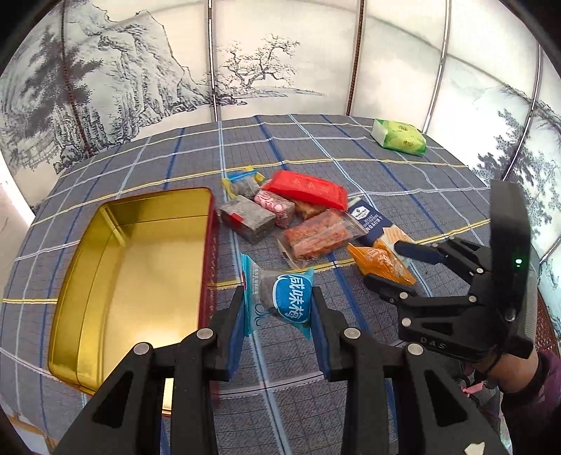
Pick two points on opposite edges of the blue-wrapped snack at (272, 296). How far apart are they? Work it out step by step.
True span ≈ 3.4 cm
Endpoints: (244, 295), (310, 298)
Span in the image = √((310 − 244)² + (298 − 295)²) = 66 px
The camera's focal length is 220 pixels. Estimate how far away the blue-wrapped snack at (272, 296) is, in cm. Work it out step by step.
Distance = focal length × true span ÷ span in the image = 220 × 3.4 ÷ 66 = 11.3 cm
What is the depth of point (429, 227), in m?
0.283
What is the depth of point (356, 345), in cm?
6.9
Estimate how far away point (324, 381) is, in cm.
15.5
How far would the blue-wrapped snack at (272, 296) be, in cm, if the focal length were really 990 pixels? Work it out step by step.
Distance = focal length × true span ÷ span in the image = 990 × 3.4 ÷ 66 = 51.0 cm
